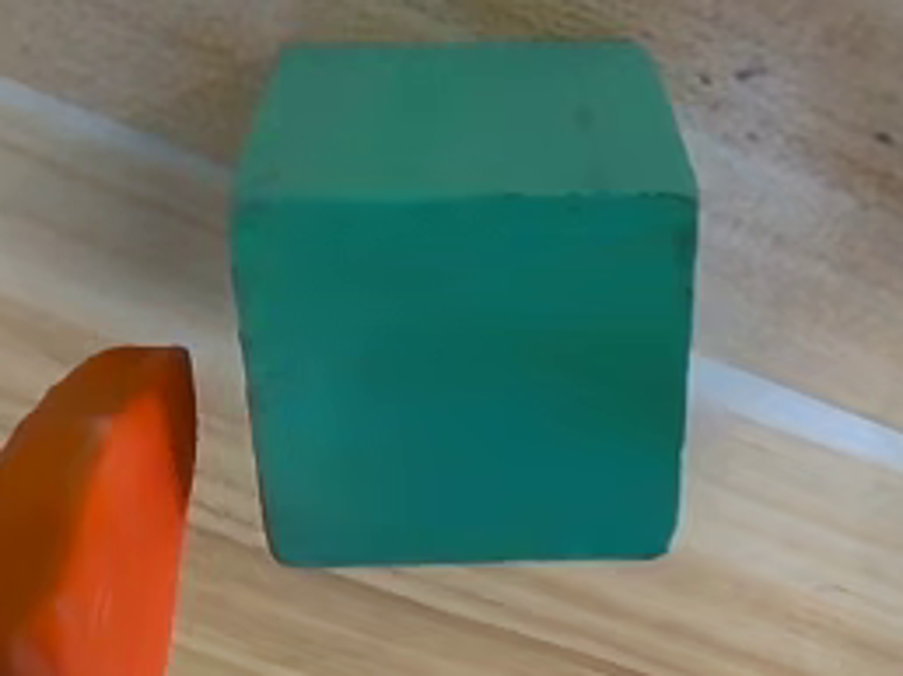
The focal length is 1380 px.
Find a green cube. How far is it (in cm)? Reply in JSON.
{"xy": [467, 295], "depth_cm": 12.1}
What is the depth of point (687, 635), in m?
0.195
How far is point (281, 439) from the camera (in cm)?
12.8
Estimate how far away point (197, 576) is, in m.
0.188
